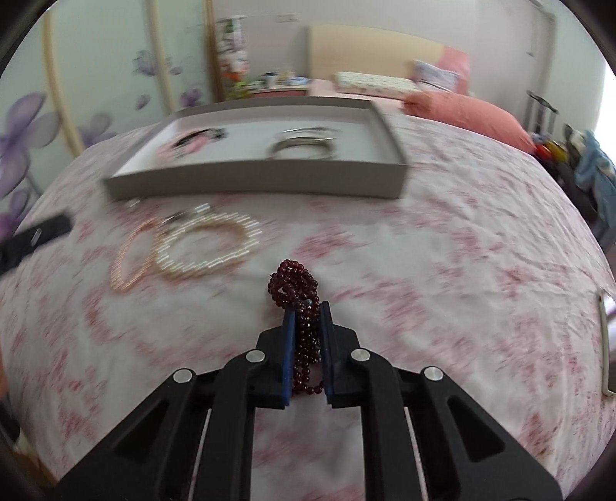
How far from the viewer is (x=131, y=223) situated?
0.182m

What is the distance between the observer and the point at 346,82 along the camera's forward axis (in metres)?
1.387

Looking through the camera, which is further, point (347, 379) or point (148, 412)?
point (347, 379)

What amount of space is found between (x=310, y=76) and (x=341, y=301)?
85.25 inches

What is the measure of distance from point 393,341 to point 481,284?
83mm

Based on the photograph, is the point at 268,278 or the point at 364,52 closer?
the point at 268,278

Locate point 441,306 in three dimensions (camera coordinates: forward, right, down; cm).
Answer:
(12.8, 8.3, 3.5)

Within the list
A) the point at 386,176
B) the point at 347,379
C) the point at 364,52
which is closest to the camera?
the point at 347,379

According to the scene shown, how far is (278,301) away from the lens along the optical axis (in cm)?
12.8

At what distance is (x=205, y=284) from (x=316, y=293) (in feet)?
0.233

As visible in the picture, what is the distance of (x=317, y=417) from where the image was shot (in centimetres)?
9.3

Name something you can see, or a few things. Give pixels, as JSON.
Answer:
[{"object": "dark red bead bracelet", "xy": [293, 281]}, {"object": "phone", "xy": [606, 343]}]

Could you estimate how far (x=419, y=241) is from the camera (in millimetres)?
161

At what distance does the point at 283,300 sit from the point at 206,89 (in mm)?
2193

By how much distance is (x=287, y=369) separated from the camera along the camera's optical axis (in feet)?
0.243

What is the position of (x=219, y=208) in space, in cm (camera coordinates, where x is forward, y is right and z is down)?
(18.7, -7.4, -3.5)

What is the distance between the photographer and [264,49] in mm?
1502

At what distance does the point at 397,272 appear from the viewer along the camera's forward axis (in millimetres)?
145
